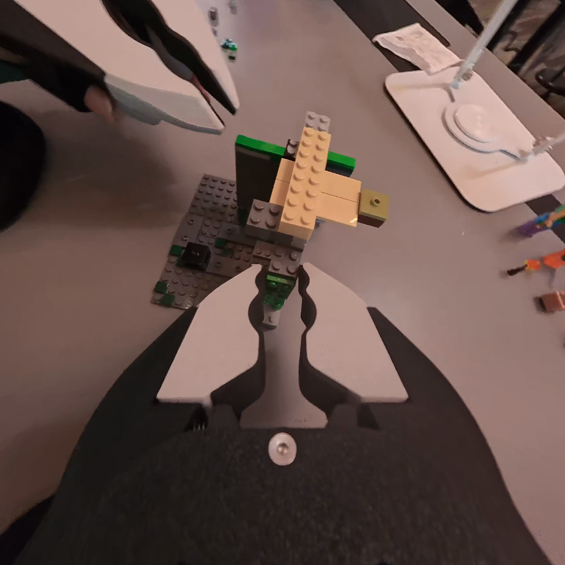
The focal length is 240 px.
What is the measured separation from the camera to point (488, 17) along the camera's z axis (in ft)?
6.255

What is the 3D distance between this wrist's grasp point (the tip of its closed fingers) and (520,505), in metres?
0.241

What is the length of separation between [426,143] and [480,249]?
0.461 ft

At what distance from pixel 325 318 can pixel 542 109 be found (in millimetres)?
521

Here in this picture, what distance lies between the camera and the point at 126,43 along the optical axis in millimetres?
111

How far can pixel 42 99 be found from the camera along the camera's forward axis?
231mm

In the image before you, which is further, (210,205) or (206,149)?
(206,149)

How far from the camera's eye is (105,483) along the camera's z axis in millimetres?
48

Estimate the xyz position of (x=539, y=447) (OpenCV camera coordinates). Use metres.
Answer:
(0.201, 0.129, 0.185)

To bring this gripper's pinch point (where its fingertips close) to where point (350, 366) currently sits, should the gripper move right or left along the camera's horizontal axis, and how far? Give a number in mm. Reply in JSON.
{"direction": "right", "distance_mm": 20}

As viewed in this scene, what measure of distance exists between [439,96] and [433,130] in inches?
2.74

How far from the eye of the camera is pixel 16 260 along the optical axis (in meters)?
0.179

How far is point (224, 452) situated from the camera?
0.049m

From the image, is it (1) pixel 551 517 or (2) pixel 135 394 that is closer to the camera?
(2) pixel 135 394

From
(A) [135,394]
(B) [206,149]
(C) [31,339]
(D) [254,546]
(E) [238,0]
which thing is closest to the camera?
(D) [254,546]

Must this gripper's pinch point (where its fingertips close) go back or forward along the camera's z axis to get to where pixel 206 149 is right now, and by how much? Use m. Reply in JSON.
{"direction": "forward", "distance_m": 0.095}

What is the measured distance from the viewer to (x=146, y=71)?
11.5 centimetres

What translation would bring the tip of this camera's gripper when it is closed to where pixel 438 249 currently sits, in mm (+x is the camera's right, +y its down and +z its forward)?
(156, -24, 93)

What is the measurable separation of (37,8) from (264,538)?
0.634 ft

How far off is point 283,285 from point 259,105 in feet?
0.812

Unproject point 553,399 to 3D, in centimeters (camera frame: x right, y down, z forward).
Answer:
(22.9, 9.9, 20.0)

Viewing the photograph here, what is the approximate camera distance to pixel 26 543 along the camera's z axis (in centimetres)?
11.9

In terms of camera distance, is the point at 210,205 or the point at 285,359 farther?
the point at 210,205

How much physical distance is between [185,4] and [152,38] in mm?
28

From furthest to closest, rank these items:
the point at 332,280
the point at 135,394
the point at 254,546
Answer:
the point at 332,280 > the point at 135,394 > the point at 254,546

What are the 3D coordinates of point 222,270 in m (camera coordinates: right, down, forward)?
(-0.049, -0.010, 0.194)

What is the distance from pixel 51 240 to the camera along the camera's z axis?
0.615 feet
